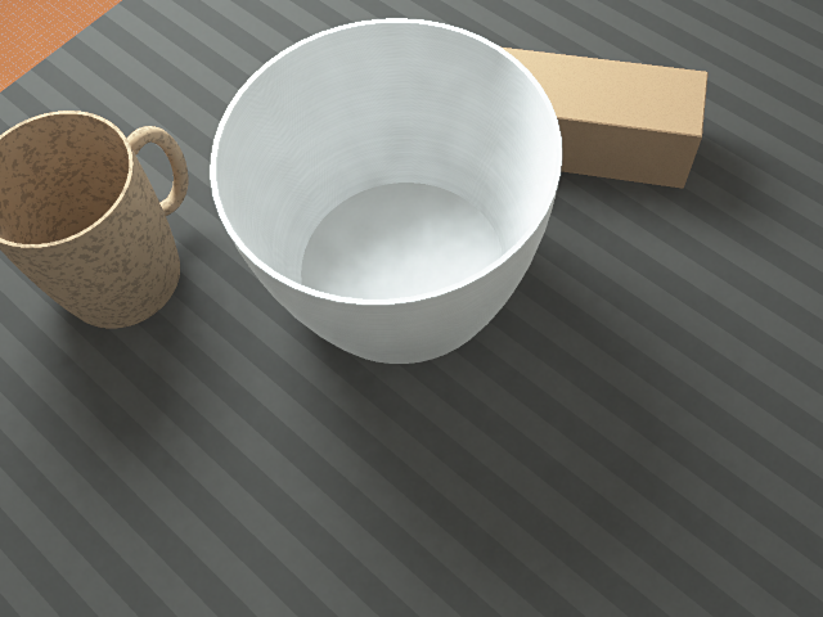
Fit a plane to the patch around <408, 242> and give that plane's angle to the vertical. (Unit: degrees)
90
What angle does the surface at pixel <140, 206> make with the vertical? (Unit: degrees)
1
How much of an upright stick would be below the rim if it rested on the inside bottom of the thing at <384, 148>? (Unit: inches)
5.0
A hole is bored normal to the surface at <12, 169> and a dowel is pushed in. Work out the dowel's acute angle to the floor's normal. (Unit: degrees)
89
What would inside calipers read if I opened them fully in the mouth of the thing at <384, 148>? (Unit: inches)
7.3
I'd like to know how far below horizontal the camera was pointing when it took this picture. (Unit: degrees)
63
